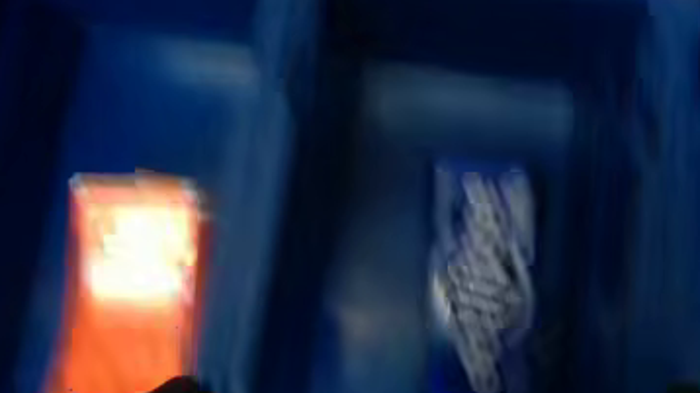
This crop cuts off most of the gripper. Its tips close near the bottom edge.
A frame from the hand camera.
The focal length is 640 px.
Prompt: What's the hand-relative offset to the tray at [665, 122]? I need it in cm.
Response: right 5.7; up 0.8; forward 8.7

